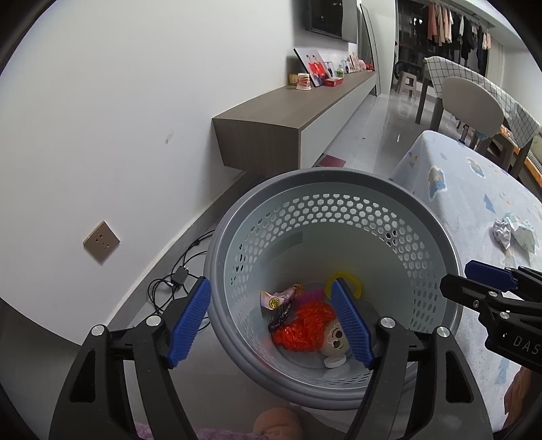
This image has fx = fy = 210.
| direct distance the white round cap at x=335, y=362–the point at x=236, y=179 (centimeters) | 77.0 |
| Distance (the point at x=266, y=310, the point at x=275, y=379) (centimeters) | 22.2 |
| the point at x=253, y=135 depth value (centimeters) | 59.7 |
| viewer distance to the point at x=266, y=310 (centimeters) | 32.9 |
